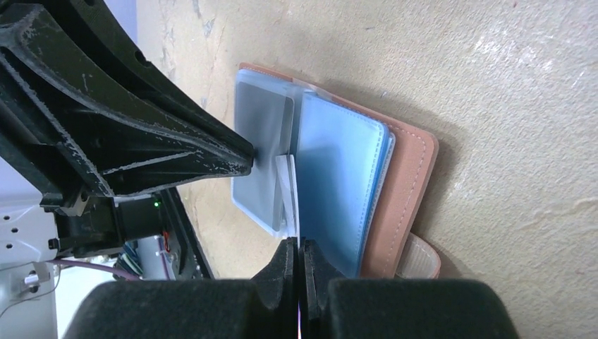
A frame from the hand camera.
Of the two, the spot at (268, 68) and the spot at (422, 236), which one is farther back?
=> The spot at (268, 68)
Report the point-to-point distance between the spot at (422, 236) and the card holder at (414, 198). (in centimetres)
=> About 2.1 centimetres
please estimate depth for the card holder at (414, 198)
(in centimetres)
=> About 11.3 centimetres
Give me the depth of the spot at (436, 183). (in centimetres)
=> About 11.5 centimetres
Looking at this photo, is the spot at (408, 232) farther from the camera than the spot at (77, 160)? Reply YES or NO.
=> NO
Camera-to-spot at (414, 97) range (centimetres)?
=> About 11.8 centimetres
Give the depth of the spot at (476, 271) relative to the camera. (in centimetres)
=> About 10.7 centimetres
